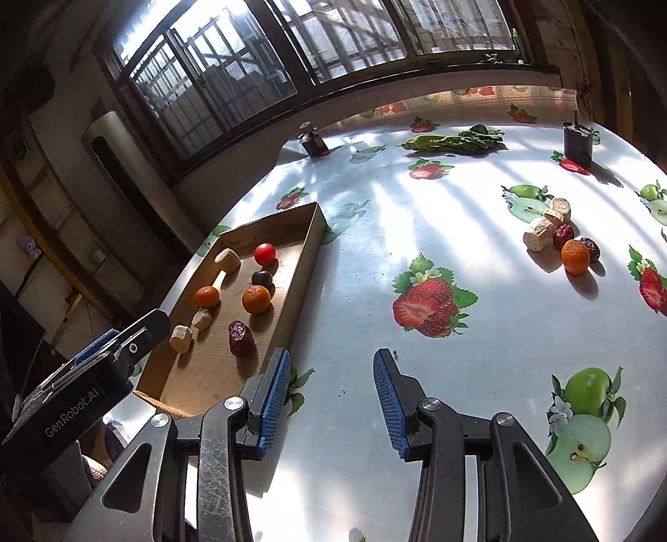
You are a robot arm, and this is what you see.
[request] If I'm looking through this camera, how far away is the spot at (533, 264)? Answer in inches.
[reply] Approximately 7.0 in
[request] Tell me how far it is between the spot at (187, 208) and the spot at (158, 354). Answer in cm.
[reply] Approximately 194.3 cm
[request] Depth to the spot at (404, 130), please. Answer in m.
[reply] Approximately 0.522 m
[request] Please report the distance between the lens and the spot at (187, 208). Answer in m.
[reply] Approximately 1.808 m
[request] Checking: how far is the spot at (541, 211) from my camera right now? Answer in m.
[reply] Approximately 0.208 m
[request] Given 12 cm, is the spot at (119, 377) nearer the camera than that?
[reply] Yes
